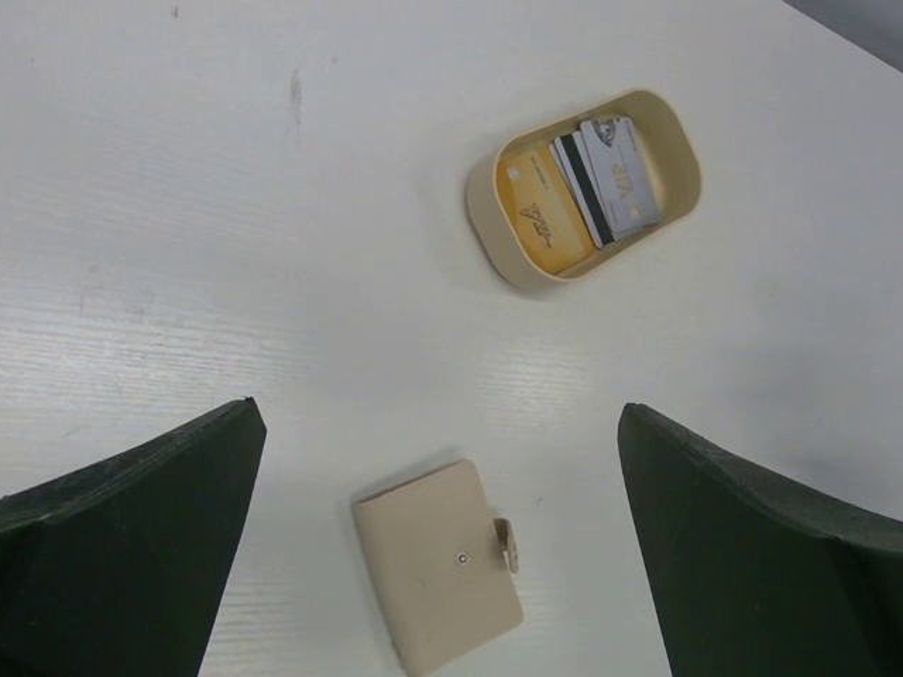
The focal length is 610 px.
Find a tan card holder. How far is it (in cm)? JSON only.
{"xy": [438, 546], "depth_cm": 35.3}
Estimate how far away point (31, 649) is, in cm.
7.2
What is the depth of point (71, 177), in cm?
30.4
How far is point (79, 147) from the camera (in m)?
0.307
